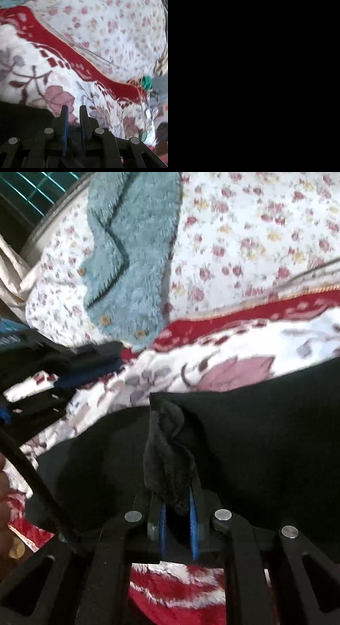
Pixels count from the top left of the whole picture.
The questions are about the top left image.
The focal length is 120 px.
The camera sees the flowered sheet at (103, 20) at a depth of 41 centimetres.
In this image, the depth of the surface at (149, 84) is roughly 89 centimetres.
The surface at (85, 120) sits 10 centimetres from the camera.
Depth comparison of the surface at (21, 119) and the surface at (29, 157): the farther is the surface at (21, 119).
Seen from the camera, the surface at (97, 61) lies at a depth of 54 centimetres.
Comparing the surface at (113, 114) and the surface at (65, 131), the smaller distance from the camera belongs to the surface at (65, 131).
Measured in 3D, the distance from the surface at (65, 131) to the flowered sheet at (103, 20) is 44 centimetres.
